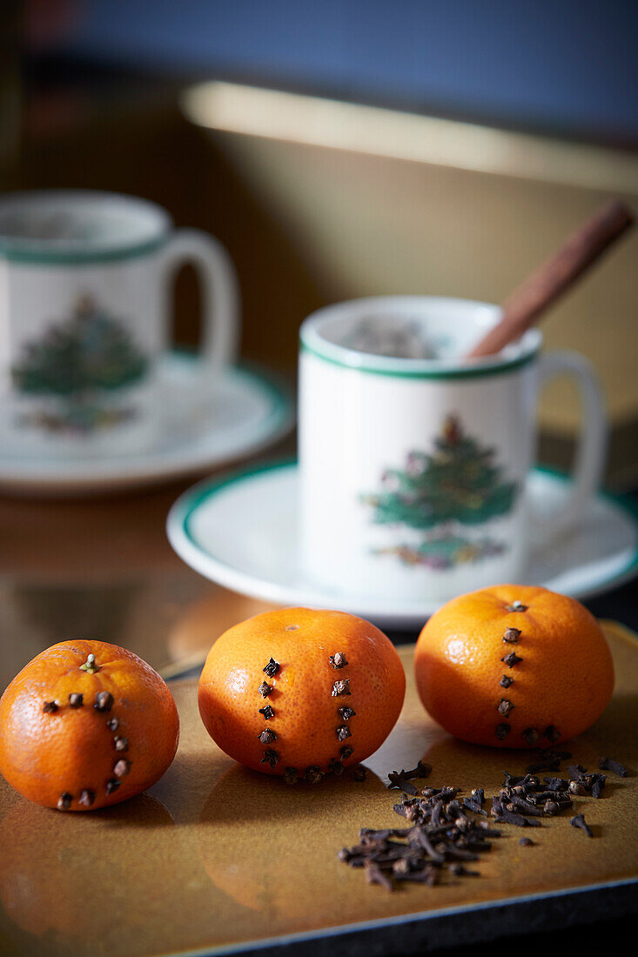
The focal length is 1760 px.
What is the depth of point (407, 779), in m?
0.496
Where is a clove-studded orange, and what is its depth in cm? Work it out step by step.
Position in the image: (301, 692)
Edges: (199, 701), (405, 682)
Apparent span = √((405 - 199)² + (701 - 682)²) = 207 px
Physical span ≈ 5.7 cm
Depth = focal length · physical span / apparent span = 1760 · 5.7 / 207 = 48.5 cm
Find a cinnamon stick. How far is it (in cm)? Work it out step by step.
Position in the image: (556, 275)
Edges: (474, 357), (626, 206)
Apparent span = √((626 - 474)² + (357 - 206)²) = 214 px
Physical span ≈ 7.3 cm
Depth = focal length · physical span / apparent span = 1760 · 7.3 / 214 = 60.0 cm
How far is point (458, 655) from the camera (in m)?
0.508
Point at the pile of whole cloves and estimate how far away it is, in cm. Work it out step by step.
Position in the image: (467, 820)
Edges: (346, 863), (622, 766)
Apparent span = √((622 - 346)² + (863 - 766)²) = 293 px
Physical span ≈ 7.9 cm
Depth = focal length · physical span / apparent span = 1760 · 7.9 / 293 = 47.5 cm
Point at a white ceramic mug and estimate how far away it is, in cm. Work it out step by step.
Position in the image: (426, 451)
Edges: (365, 594), (488, 304)
Apparent span = √((488 - 365)² + (594 - 304)²) = 315 px
Physical span ≈ 10.6 cm
Depth = focal length · physical span / apparent span = 1760 · 10.6 / 315 = 59.2 cm
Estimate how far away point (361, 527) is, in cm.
59.5
